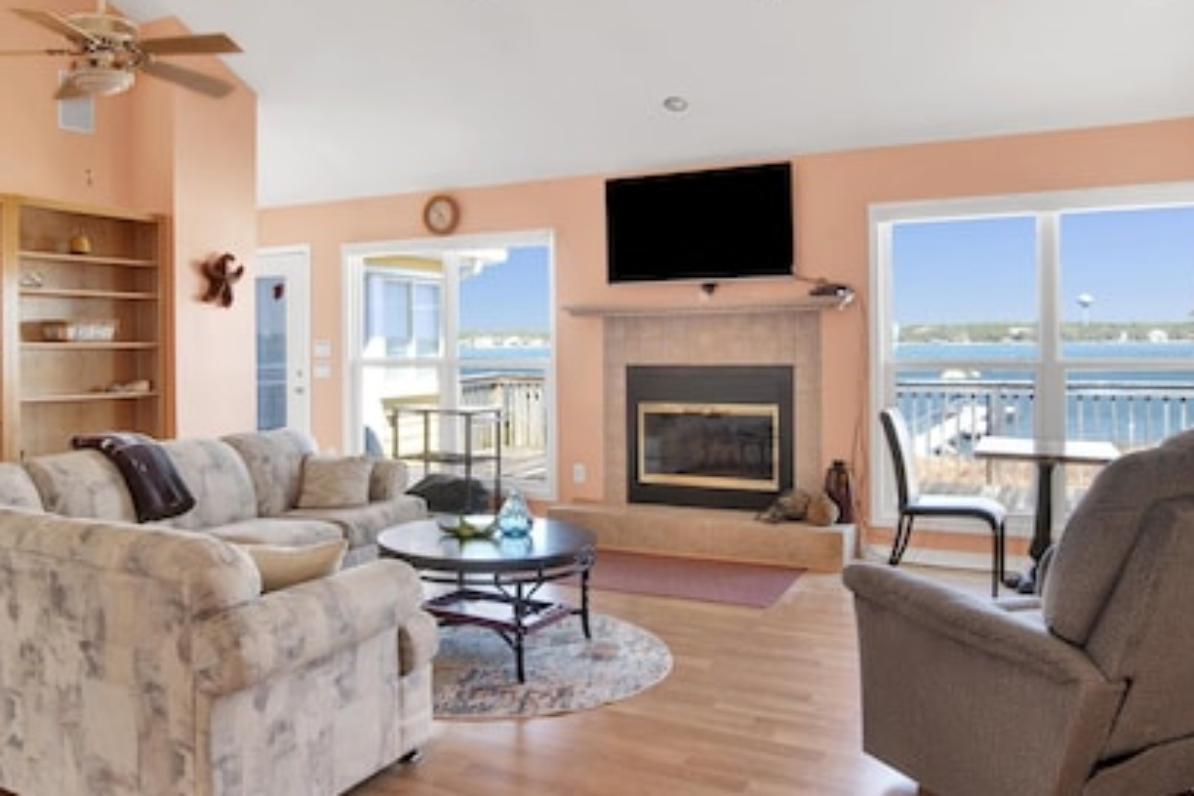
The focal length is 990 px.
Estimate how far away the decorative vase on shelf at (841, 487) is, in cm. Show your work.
Edges: (834, 458), (843, 524)
True size ≈ 40.6 cm
Size in the image = √((843 - 834)² + (524 - 458)²) = 67 px
Depth = focal length × true size / size in the image = 990 × 40.6 / 67 = 599.9 cm
